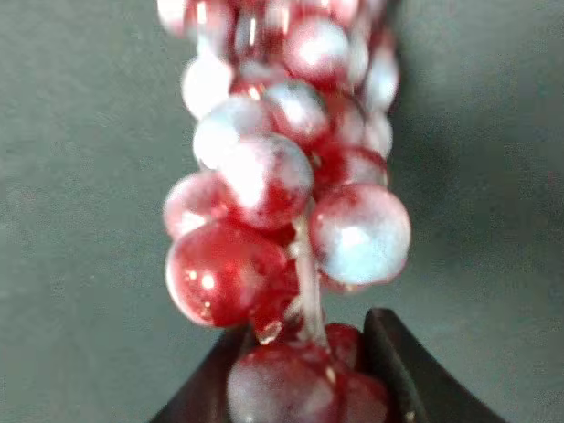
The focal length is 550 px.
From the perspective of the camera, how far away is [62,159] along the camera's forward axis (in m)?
0.255

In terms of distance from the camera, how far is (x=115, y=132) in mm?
253

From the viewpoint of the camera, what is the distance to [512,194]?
0.915 ft

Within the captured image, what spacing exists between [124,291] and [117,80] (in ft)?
0.337

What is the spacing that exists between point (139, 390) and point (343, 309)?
116mm

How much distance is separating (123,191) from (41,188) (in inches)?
1.44

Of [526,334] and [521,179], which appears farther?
[526,334]

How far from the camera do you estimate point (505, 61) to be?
0.844 ft

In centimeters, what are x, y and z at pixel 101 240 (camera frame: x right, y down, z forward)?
(-8.7, 1.4, 26.9)

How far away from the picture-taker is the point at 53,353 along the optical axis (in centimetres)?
28.5

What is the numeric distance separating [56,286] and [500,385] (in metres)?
0.243

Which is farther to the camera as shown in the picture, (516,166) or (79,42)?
(516,166)

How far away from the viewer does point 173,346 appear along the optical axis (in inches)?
11.42

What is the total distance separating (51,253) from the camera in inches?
10.57

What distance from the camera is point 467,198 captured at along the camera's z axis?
278 mm

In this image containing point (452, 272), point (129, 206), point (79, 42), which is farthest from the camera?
point (452, 272)

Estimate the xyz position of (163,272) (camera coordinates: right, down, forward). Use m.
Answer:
(-0.059, 0.030, 0.277)

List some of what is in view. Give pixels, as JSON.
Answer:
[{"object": "grapes", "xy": [285, 177]}]
